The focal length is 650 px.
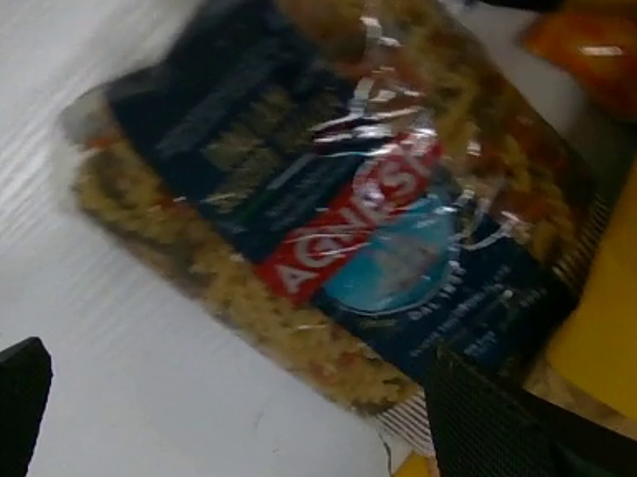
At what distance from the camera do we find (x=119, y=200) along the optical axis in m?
0.209

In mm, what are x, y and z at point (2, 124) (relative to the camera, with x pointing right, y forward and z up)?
(-124, 247, 45)

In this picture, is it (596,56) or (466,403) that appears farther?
(596,56)

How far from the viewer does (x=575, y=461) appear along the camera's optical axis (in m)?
0.081

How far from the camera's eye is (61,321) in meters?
0.276

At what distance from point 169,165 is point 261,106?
34 millimetres

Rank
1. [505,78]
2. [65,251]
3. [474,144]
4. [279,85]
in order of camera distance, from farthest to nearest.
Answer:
1. [65,251]
2. [505,78]
3. [474,144]
4. [279,85]

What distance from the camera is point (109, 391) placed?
291mm

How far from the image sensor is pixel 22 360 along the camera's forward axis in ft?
0.412

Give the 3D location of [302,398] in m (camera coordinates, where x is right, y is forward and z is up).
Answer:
(-0.008, 0.308, -0.077)

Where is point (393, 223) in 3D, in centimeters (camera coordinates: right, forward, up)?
(2.4, 21.5, 0.5)

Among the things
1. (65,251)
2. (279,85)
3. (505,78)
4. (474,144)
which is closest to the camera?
(279,85)

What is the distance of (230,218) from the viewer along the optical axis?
205 mm

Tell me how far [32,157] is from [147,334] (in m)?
0.091

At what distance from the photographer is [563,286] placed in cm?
24.0

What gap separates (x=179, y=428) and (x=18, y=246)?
0.371ft

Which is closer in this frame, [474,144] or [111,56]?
[474,144]

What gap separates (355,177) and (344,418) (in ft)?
0.501

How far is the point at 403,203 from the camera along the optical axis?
21.4 cm

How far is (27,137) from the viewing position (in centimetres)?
25.0

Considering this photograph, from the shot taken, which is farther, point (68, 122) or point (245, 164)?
point (68, 122)

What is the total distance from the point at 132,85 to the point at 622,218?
167 millimetres

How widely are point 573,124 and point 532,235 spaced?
7.1cm
